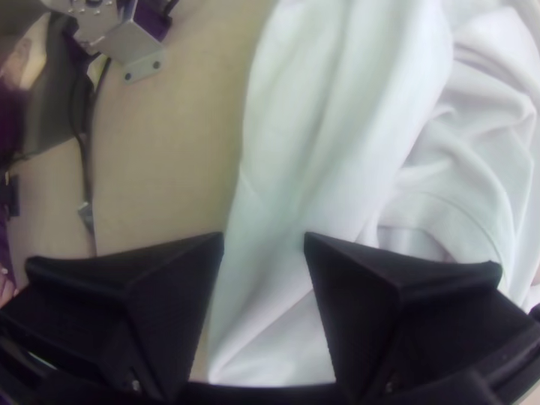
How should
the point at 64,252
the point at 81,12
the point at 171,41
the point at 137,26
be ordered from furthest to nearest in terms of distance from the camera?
1. the point at 64,252
2. the point at 171,41
3. the point at 137,26
4. the point at 81,12

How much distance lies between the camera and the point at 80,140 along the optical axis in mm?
228

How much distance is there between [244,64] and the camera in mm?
181

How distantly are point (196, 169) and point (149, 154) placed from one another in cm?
5.3

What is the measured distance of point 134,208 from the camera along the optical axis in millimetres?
213

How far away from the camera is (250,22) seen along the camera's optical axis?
179mm

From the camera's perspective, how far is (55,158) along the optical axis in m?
0.26

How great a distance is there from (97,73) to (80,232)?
0.625ft

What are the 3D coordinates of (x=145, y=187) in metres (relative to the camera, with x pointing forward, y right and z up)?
(0.209, -0.109, 0.011)

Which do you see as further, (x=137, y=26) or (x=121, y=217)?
(x=121, y=217)

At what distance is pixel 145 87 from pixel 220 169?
118 mm

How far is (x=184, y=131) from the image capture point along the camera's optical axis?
0.645 ft

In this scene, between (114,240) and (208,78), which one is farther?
(114,240)

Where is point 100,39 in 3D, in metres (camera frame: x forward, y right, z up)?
(0.157, -0.153, 0.140)

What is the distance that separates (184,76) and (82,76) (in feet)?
0.53

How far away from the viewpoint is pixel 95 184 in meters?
0.23

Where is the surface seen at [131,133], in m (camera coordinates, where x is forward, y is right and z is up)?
(0.212, -0.131, 0.062)

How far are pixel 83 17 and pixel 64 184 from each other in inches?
8.43

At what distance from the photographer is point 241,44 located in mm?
181

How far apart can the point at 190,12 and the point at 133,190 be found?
0.18m

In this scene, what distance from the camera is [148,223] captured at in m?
0.21

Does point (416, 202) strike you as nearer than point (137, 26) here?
Yes

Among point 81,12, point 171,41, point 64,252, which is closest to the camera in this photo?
point 81,12
